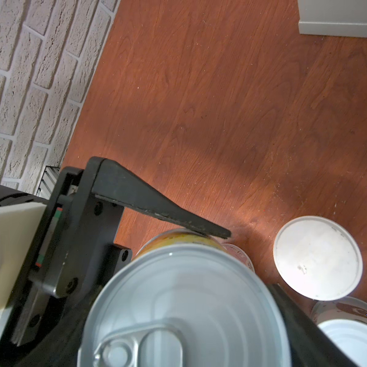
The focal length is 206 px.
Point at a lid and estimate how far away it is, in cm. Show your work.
Location: (182, 302)
Endpoints: (93, 304), (276, 304)
Span in the image = 276 - 93 = 183 px
Real span ≈ 6.5 cm
Distance = focal length · real span / span in the image = 206 · 6.5 / 183 = 7.3 cm
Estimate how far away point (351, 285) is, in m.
0.162
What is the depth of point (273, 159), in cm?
27.8
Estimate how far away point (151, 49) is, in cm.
44.6
